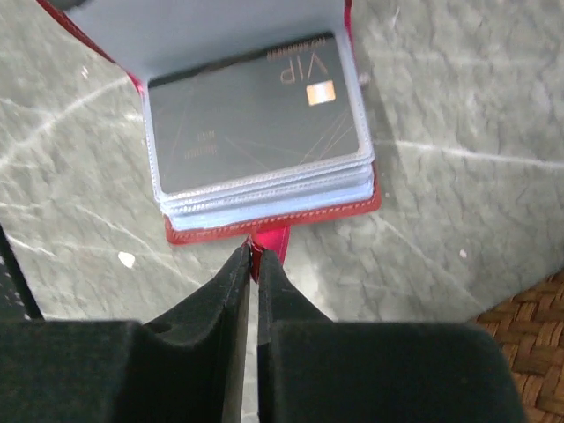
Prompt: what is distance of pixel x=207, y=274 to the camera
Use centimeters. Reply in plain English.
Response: The depth is 21.5 cm.

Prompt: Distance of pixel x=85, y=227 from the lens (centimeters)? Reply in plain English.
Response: About 21.7 cm from the camera.

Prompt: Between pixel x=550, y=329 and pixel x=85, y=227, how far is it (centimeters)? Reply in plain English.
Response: About 23.7 cm apart.

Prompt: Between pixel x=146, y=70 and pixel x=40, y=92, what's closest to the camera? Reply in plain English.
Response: Pixel x=146, y=70 is closer to the camera.

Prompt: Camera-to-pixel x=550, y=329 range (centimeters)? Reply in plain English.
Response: Roughly 16.3 cm.

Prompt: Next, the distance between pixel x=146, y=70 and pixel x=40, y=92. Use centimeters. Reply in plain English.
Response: Looks like 8.0 cm.

